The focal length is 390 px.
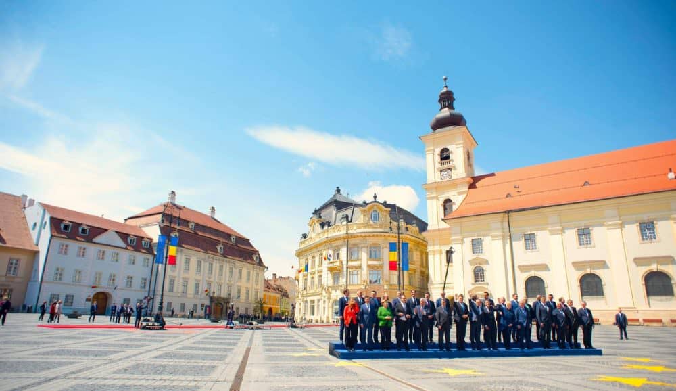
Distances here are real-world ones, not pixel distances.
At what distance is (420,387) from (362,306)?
19.9ft

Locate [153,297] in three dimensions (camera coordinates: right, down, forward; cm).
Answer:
(-2288, 1272, 4800)

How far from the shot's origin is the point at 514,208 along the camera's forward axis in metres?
37.3

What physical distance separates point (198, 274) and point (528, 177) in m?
44.7

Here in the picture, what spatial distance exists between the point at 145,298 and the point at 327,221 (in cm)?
2568

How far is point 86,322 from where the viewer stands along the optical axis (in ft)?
90.1

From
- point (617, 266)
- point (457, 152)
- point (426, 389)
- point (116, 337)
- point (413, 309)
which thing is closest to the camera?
point (426, 389)

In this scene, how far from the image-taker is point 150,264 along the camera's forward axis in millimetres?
51188

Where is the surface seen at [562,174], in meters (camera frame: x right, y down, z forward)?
(22.42, -2.13, 38.66)

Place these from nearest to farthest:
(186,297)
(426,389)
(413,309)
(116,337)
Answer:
(426,389) < (413,309) < (116,337) < (186,297)

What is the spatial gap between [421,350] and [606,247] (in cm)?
2869

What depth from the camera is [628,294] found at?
30672 mm

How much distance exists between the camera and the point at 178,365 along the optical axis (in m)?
8.52

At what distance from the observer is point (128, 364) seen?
8.39m

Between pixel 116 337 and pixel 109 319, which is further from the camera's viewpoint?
pixel 109 319

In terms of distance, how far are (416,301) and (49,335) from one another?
14284 mm

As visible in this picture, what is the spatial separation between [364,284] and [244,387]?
139 feet

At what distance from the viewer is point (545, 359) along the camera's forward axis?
38.0 feet

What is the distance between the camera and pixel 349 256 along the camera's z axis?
165 ft

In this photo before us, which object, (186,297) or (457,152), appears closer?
(457,152)

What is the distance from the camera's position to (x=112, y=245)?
153ft

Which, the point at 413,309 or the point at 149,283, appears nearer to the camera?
the point at 413,309

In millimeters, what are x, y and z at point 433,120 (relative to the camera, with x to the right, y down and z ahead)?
(11974, -9351, 48375)
